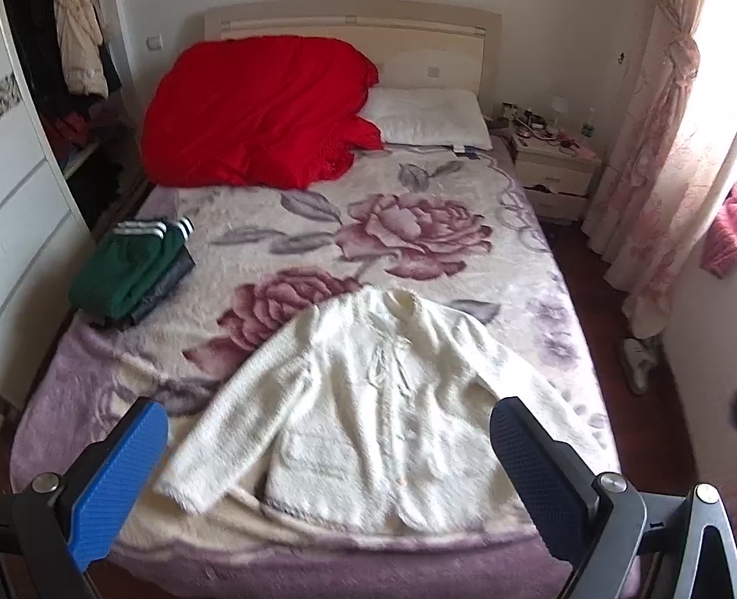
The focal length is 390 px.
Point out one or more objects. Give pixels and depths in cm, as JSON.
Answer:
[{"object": "white pillow", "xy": [429, 119], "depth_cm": 154.9}, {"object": "bunched red quilt", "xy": [260, 119], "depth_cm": 126.3}, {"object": "fluffy cream-white cardigan", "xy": [375, 413], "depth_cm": 74.3}, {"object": "floral purple-and-cream bed blanket", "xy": [388, 247], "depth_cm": 115.4}]

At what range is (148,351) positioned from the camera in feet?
2.82

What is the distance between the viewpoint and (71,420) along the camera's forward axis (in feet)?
2.28

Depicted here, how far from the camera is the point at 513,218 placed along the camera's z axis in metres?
1.29

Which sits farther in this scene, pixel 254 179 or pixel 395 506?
pixel 254 179

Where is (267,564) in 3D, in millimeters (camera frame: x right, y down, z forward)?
(-157, 457, 540)

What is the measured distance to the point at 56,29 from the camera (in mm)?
1076

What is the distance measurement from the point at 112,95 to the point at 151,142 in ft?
2.71

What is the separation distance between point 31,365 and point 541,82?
2.85 meters

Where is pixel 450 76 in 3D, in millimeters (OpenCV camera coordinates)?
(427, -1070, 1646)

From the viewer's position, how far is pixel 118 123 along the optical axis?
169.2 centimetres

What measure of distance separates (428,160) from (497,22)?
0.86 m

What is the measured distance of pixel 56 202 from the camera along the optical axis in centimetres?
128.2

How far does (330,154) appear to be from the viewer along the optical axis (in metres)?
1.37

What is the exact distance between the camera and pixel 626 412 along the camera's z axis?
1.50m

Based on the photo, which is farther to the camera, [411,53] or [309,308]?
[411,53]

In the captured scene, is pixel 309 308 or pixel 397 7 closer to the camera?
pixel 309 308

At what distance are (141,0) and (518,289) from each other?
2.19 meters
